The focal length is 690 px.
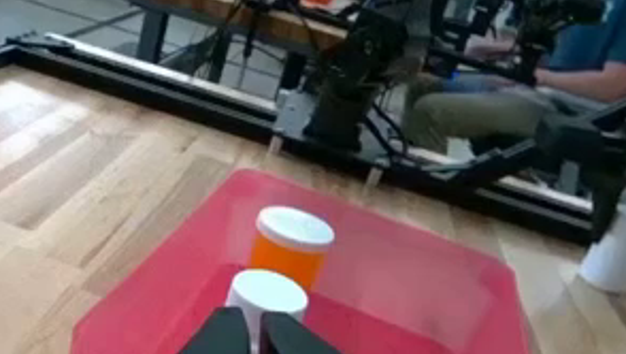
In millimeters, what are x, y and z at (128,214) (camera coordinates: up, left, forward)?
(-27, 137, 497)

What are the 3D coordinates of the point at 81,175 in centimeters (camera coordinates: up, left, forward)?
(0.1, 18.5, 53.3)

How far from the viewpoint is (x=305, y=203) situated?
450 mm

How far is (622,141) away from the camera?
0.615 m

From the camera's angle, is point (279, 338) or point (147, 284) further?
point (147, 284)

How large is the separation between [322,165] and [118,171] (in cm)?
24.0

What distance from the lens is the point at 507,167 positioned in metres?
0.730

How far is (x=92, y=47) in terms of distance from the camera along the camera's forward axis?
80.0 cm

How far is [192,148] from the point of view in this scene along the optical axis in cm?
66.7

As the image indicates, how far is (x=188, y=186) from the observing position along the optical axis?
1.893ft

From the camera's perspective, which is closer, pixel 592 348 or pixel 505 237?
pixel 592 348

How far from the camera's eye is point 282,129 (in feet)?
2.392

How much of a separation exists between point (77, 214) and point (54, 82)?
0.997ft

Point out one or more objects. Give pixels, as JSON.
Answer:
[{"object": "table", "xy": [448, 222]}]

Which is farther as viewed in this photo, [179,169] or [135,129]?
[135,129]

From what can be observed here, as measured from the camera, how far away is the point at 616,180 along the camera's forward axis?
622mm

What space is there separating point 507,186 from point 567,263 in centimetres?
12.0

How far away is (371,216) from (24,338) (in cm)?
22.6
